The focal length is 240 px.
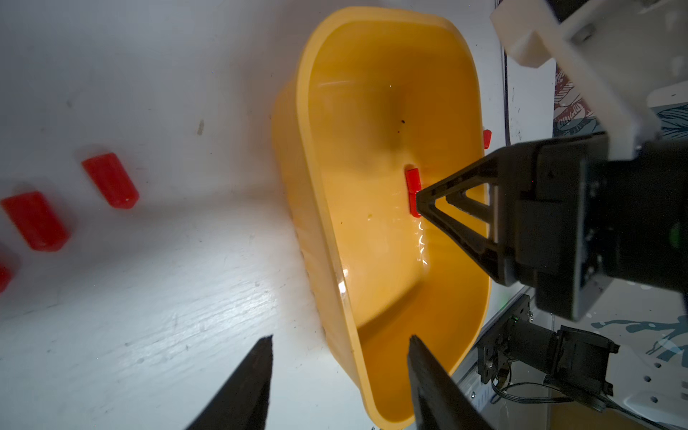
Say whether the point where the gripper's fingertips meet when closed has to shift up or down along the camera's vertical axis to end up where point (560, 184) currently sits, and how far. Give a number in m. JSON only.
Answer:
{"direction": "up", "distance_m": 0.060}

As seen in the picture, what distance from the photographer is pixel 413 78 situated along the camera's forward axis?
198 mm

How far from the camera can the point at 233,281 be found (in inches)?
5.95

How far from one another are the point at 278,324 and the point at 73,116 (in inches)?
5.96

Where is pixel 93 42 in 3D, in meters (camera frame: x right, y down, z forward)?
(-0.111, -0.070, 0.107)

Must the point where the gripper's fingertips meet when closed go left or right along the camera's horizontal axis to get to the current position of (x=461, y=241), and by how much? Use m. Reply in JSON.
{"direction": "right", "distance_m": 0.072}

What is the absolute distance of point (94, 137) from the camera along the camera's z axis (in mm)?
110

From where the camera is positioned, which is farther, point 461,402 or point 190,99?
point 190,99

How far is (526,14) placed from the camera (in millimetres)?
96

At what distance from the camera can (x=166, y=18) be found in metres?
0.121

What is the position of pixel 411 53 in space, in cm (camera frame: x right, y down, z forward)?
(4.9, -10.2, 16.8)

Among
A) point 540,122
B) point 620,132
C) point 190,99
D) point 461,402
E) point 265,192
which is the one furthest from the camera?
point 540,122

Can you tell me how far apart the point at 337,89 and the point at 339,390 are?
234mm

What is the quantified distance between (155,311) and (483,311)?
0.243 m

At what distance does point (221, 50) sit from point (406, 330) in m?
0.246

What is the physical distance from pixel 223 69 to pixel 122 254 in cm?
10.7

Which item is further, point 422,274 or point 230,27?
point 422,274

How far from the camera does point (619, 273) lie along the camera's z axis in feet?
0.293

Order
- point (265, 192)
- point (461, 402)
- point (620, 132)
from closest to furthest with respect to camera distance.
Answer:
point (461, 402) → point (620, 132) → point (265, 192)

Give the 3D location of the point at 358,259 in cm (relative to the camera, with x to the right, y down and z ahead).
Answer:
(1.5, 3.9, 20.6)

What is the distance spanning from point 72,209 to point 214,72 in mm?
92

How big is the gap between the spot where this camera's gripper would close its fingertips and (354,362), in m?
0.042

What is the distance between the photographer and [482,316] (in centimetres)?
21.3

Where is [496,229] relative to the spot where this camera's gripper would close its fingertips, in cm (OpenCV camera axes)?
(7.6, -4.2, 2.3)

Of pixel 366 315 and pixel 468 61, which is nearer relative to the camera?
pixel 468 61

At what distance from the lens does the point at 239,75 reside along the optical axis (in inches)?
5.64

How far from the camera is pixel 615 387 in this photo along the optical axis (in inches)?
11.88
